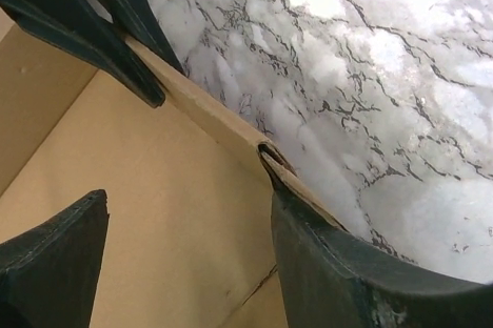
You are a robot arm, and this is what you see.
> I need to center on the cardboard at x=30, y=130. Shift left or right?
left
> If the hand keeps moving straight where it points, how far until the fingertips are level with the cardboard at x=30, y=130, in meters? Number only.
0.096
